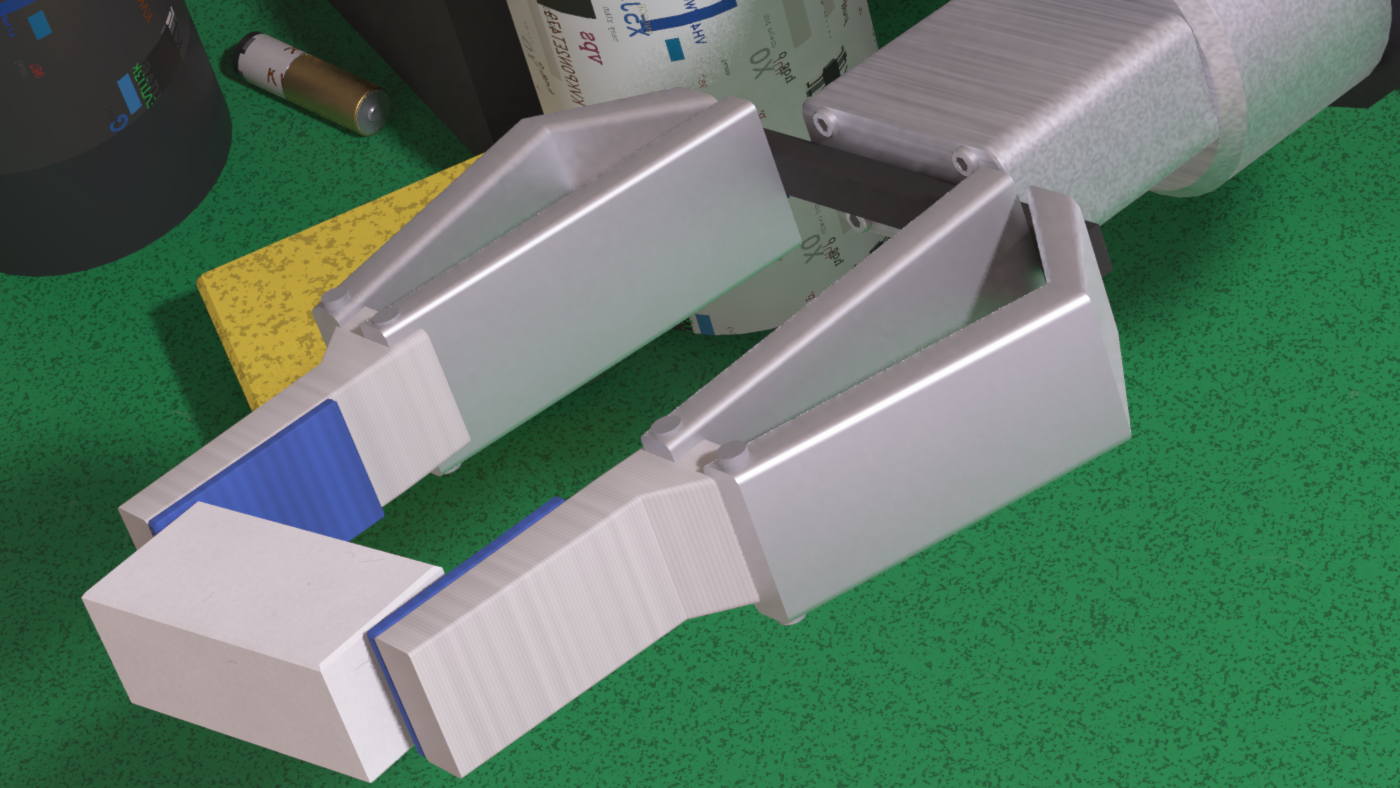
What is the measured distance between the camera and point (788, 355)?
0.57m

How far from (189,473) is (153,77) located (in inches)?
18.83

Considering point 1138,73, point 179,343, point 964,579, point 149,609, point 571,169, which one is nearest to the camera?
point 149,609

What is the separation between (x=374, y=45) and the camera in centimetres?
111.6

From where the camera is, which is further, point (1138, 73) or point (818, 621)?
point (818, 621)

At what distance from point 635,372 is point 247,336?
0.10 meters

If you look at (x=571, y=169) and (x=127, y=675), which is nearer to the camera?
(x=127, y=675)

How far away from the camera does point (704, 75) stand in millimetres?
941

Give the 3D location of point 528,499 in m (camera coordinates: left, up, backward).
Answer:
(0.043, -0.027, -0.992)

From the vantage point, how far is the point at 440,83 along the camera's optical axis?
1070mm

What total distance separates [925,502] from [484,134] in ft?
1.69

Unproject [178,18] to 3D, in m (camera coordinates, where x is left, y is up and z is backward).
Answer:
(0.142, 0.102, -1.070)

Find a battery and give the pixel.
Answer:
(311, 83)

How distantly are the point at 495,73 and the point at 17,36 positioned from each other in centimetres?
12.5

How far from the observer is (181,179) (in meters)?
1.08

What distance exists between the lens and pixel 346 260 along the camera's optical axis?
100.7cm

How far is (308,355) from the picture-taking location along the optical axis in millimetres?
986

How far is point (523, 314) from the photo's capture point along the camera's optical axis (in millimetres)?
623
